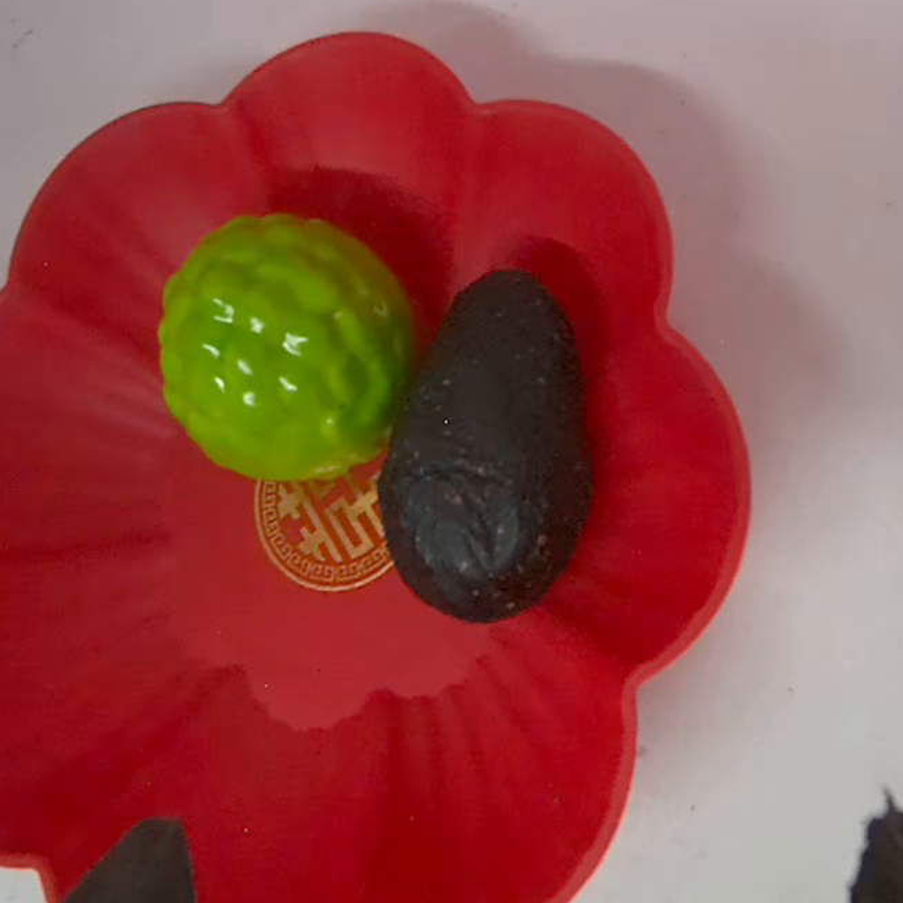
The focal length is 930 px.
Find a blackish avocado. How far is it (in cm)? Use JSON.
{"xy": [487, 473], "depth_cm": 24.5}
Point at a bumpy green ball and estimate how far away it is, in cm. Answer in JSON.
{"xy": [285, 312], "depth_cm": 26.6}
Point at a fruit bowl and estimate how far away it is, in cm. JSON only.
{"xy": [174, 647], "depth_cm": 30.4}
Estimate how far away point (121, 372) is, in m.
0.331
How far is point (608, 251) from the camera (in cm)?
27.9
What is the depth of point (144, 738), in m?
0.284
